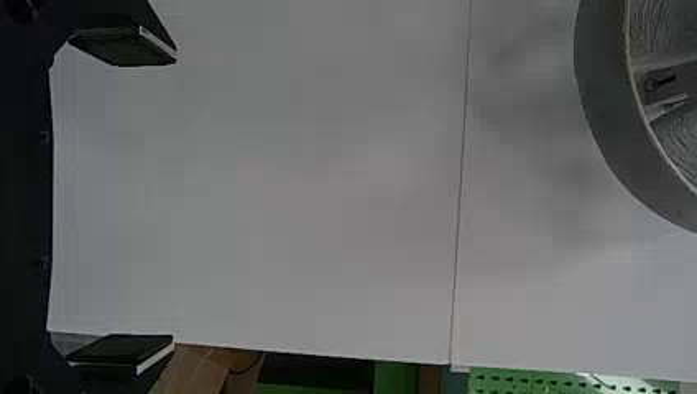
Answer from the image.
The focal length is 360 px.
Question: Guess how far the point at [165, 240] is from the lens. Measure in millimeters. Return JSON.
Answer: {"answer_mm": 376}

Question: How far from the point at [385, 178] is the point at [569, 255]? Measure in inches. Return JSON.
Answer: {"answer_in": 8.1}

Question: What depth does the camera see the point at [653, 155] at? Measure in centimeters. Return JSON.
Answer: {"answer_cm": 23.3}

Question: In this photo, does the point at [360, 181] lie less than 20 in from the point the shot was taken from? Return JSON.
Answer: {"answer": true}

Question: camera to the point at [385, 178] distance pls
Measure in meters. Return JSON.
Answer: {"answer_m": 0.369}

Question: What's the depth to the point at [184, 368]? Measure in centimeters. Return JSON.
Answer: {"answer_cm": 69.2}

